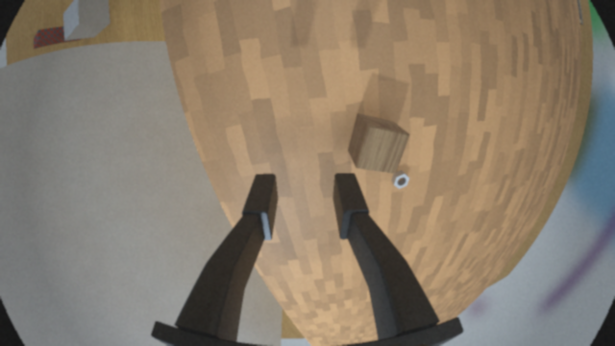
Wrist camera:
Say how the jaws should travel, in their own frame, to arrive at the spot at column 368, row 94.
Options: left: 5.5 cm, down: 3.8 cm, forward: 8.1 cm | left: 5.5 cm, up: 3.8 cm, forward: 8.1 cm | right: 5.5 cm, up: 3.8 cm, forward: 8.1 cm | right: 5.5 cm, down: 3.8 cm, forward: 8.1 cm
right: 5.5 cm, up: 3.8 cm, forward: 8.1 cm

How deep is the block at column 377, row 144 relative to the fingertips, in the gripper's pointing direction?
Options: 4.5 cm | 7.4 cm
4.5 cm

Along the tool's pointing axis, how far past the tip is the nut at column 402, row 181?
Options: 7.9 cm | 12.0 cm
7.9 cm

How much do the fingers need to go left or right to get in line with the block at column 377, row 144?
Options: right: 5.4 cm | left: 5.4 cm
right: 5.4 cm

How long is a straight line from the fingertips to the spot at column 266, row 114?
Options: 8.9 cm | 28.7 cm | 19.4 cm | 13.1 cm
8.9 cm

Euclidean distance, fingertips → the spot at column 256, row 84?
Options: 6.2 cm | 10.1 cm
10.1 cm

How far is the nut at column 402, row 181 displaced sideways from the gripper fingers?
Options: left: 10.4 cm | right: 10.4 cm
right: 10.4 cm

